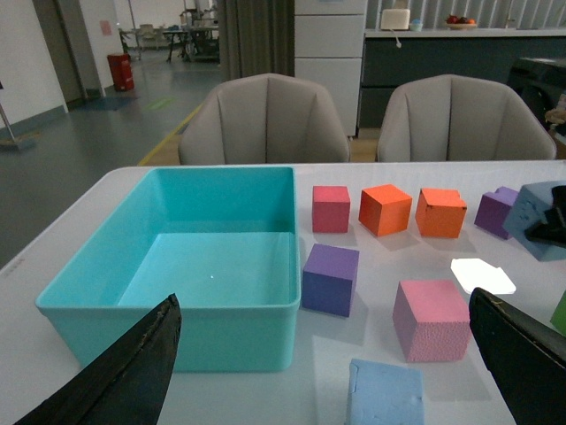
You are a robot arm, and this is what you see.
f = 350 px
Suppose the pink foam cube near [431, 316] gets nudged to the right in the picture; would it end up more centred? Answer: no
With view-space z negative in front of the camera, would the pink foam cube near [431, 316] or the orange cube near [384, 205] have a z of smaller magnitude? Answer the orange cube near [384, 205] or the pink foam cube near [431, 316]. Answer: the pink foam cube
Someone behind the camera has a finger on the purple foam cube near [331, 267]. Should I tell them to slide it right or left to reach the pink foam cube near [431, 316]? Answer: right
When adding a border on one side to centre the orange cube near [384, 205], which side gets the border, left or right? Answer: right
